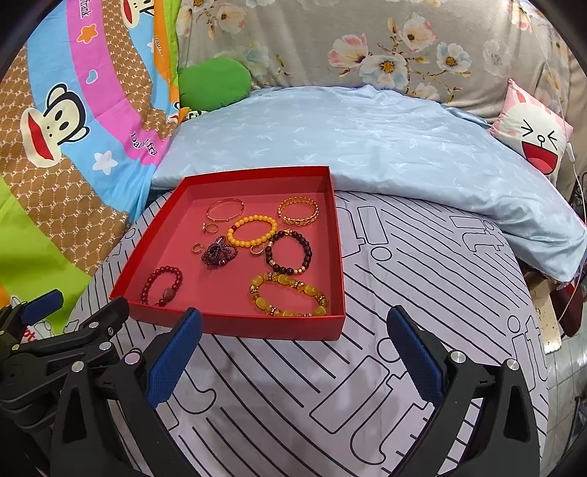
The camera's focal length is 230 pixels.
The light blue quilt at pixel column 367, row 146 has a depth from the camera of 40 centimeters.
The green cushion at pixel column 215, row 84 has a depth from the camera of 73 centimeters.
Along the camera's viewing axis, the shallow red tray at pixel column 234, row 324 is 18 centimeters out.
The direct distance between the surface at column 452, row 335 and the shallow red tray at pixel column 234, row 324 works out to 21 centimeters.
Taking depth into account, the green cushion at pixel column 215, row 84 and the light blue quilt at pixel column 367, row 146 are 75 centimeters apart.
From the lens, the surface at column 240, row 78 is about 79 centimeters away.
